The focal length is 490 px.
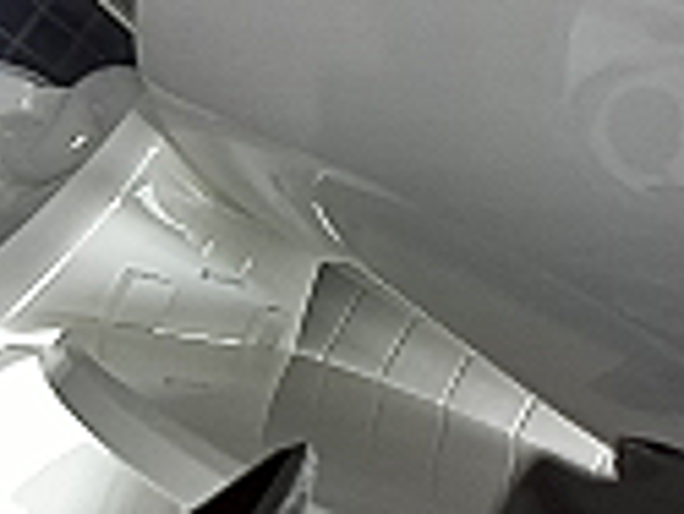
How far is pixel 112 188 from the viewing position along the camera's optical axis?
1.065ft

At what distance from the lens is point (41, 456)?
13.26 inches

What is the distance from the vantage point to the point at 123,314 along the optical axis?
34.5 cm

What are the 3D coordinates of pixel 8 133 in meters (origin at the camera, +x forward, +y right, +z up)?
(0.552, -0.356, 0.132)

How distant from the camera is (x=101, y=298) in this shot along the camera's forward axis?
332mm

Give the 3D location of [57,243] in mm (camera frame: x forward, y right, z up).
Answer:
(313, -174, 8)

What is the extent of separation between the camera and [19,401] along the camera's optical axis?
0.311m

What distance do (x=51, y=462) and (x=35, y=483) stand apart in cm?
1.7

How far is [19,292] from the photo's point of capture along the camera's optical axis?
0.306 metres

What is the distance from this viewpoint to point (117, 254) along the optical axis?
333mm

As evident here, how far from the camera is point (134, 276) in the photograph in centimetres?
34.3

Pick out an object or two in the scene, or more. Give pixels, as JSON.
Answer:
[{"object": "glossy white toilet", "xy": [473, 205]}]
